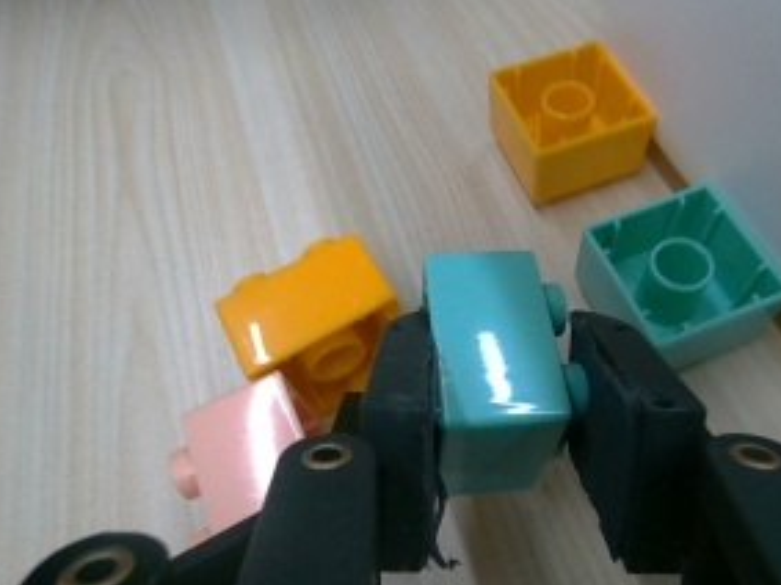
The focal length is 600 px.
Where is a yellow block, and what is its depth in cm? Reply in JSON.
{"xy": [572, 117], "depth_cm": 14.8}
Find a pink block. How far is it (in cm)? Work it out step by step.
Location: (233, 451)
Opposite edges: (194, 477), (300, 424)
Span in pixels = sqrt((300 - 194)^2 + (477 - 424)^2) = 119 px
True span: about 2.0 cm
Distance from the camera = focal length * true span / span in pixels = 600 * 2.0 / 119 = 10.1 cm
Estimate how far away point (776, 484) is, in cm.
6.3
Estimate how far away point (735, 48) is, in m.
0.113
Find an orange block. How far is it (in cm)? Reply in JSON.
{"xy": [302, 326], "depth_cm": 11.4}
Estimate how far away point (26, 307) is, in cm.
15.7
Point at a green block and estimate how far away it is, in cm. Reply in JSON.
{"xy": [680, 271], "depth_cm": 13.1}
